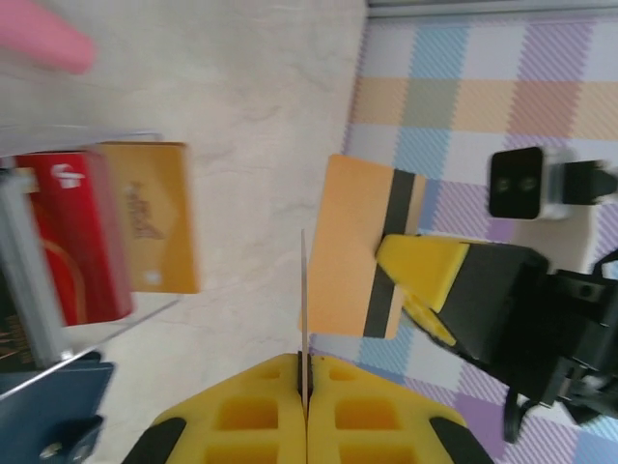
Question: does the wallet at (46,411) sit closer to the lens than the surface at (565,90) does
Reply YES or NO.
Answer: YES.

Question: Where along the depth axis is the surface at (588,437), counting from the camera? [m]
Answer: 0.557 m.

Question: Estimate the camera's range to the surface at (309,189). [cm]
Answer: 54.9 cm.

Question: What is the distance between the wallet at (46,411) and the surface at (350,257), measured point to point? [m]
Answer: 0.200 m.

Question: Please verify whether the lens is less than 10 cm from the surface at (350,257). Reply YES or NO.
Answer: NO.

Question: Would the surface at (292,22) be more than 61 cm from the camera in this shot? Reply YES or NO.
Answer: NO.

